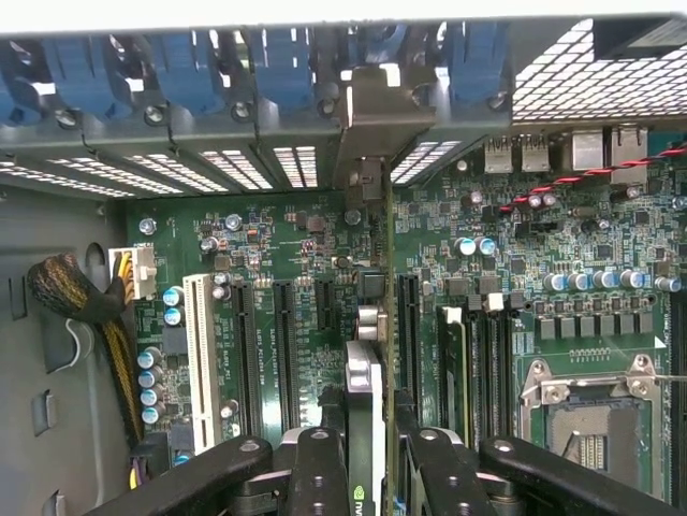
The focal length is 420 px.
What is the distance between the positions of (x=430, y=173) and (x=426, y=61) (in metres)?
0.082

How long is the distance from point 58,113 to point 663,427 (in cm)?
29.5

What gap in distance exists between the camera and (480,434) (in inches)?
8.55

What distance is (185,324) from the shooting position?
0.205m

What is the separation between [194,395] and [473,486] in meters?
0.149

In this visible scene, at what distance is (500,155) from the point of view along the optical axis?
19.8 cm

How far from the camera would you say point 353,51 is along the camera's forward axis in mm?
94

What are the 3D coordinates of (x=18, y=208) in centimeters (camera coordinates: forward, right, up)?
(14.3, -11.1, 1.9)

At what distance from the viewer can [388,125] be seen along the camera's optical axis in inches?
3.95

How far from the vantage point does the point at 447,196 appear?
213 mm

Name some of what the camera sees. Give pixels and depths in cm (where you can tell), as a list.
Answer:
- green motherboard (291, 238): 21.0 cm
- gpu (365, 376)
- CPU socket (590, 409): 21.9 cm
- white connector (199, 356): 19.8 cm

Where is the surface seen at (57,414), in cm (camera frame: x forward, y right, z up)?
(15.9, -10.9, -5.8)

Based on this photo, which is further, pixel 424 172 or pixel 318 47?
pixel 424 172

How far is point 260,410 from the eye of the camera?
0.212 meters

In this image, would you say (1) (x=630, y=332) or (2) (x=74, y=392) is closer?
(2) (x=74, y=392)

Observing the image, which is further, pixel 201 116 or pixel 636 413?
pixel 636 413

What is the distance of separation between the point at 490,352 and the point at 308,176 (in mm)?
128

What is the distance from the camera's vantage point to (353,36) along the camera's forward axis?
91mm
